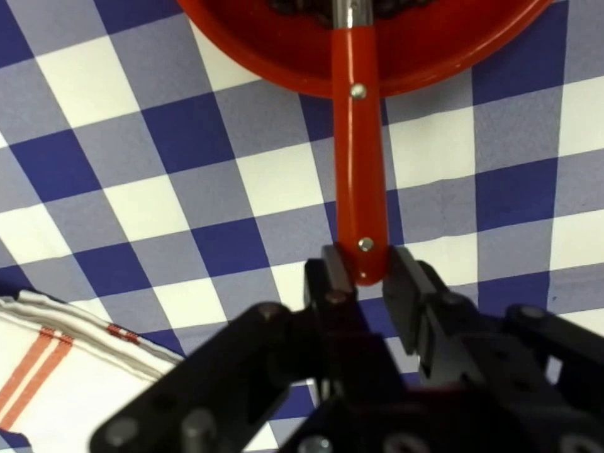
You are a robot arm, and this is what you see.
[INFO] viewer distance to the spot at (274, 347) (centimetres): 11
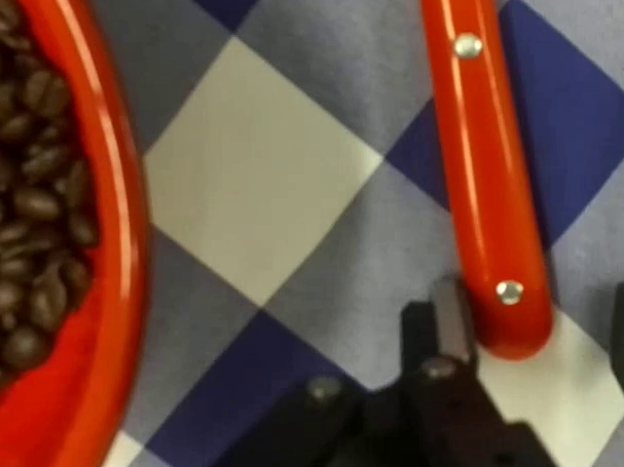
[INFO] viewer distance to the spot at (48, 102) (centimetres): 15
